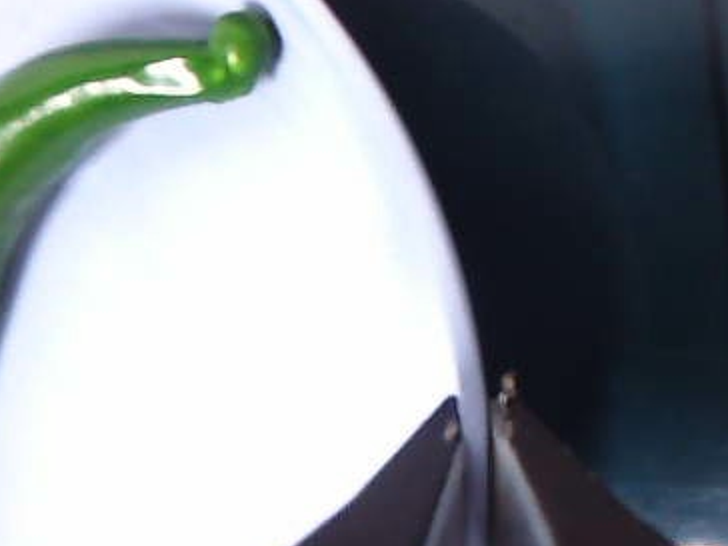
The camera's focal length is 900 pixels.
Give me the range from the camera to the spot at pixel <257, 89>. The camera is separated from the spot at pixel <257, 89> by 6.0 in.
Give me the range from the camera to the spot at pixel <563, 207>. The camera is separated from the spot at pixel <563, 207> by 5.8 in.
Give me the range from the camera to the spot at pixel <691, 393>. The camera is separated from the spot at pixel <691, 393> by 5.4 in.
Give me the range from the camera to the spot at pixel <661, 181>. The camera is separated from the spot at pixel <661, 181> by 5.4 in.
